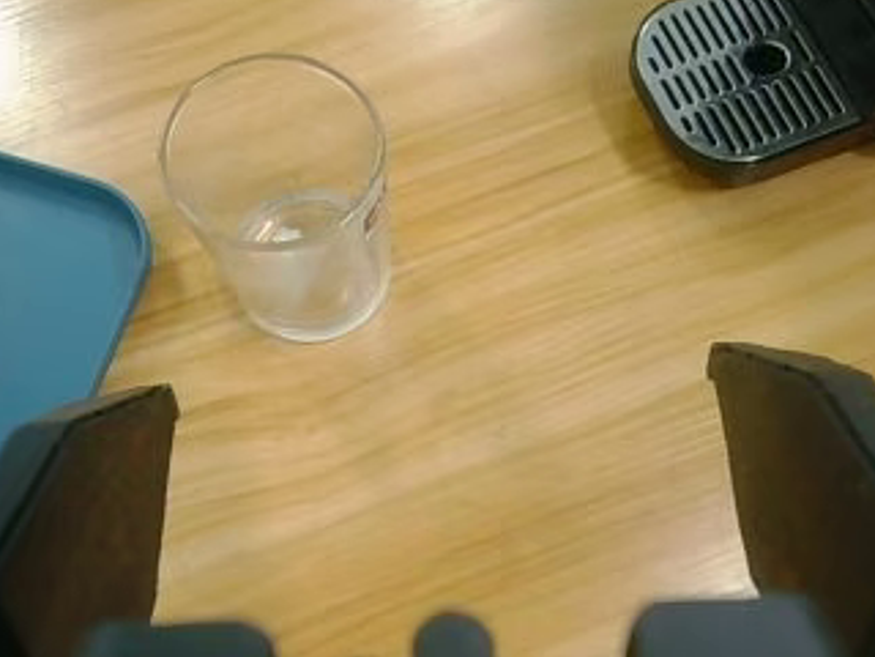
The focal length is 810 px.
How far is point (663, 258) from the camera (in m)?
0.342
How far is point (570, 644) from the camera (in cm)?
30.1
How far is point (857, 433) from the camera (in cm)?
8.8
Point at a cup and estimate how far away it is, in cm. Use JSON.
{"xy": [277, 149], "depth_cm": 33.2}
